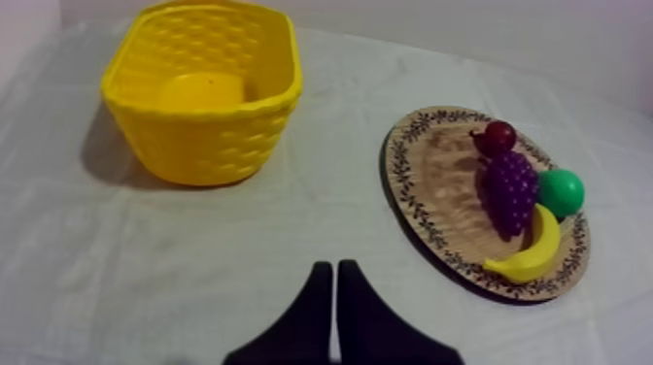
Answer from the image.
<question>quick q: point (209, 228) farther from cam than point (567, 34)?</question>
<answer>No.</answer>
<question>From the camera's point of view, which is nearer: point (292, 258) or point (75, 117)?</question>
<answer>Point (292, 258).</answer>
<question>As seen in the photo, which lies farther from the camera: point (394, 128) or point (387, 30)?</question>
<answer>Point (387, 30).</answer>
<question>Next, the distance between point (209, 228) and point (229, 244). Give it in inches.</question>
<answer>1.1 inches.</answer>
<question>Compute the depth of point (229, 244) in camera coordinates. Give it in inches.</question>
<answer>13.5 inches.</answer>
